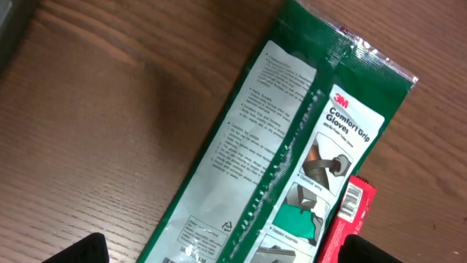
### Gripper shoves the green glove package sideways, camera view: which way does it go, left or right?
right

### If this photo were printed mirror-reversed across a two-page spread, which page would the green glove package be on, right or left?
left

